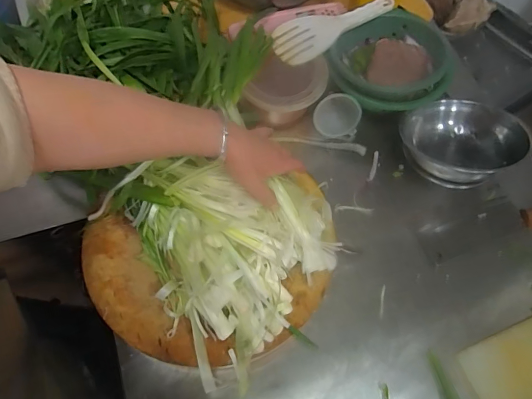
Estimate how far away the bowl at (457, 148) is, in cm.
63.9
